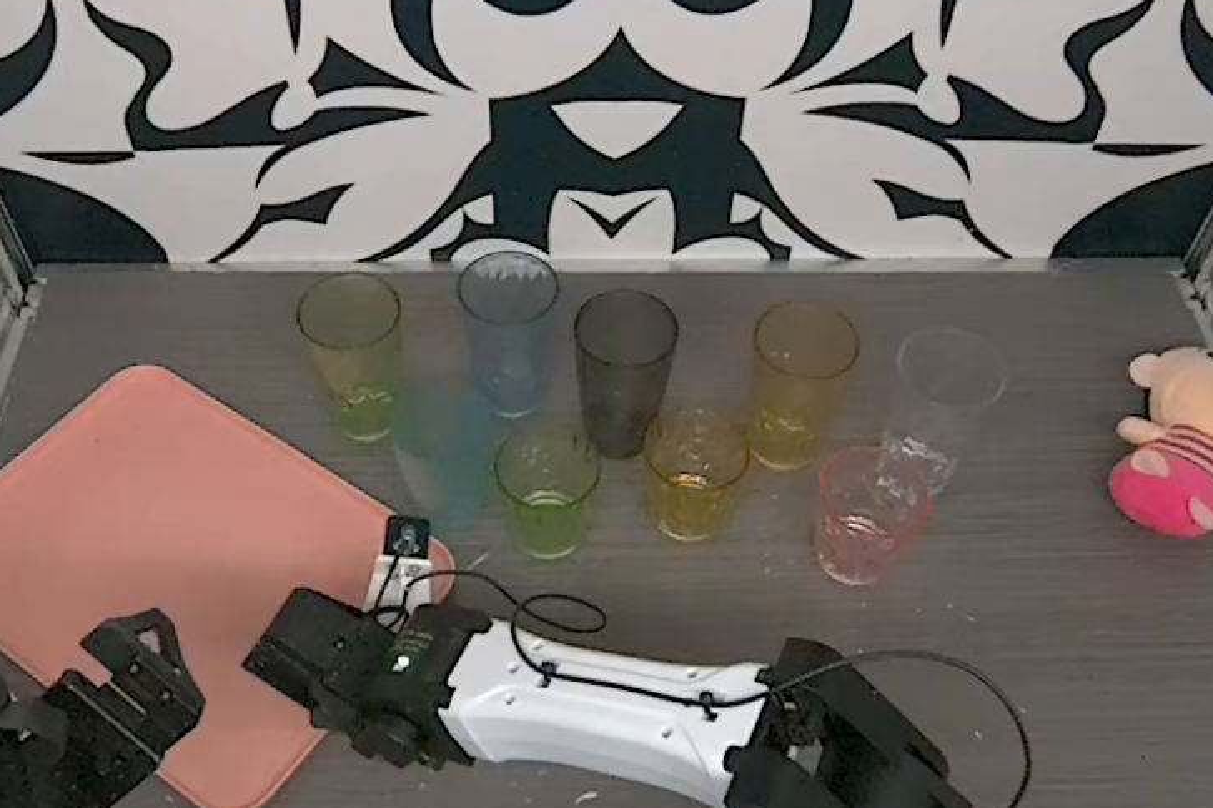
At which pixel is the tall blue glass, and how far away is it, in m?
(508, 296), 1.066 m
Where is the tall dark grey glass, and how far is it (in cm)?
(626, 339), 102.2 cm
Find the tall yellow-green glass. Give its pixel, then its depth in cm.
(348, 320), 101.5 cm
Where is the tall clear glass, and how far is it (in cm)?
(947, 374), 98.3 cm
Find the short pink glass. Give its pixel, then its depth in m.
(874, 497), 1.031 m
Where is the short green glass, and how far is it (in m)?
(543, 471), 1.060 m
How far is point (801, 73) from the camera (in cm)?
112.3
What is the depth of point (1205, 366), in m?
1.069
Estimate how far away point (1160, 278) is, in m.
1.265
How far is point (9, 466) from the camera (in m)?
1.069
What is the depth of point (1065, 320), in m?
1.259
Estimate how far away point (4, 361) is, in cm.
123.0
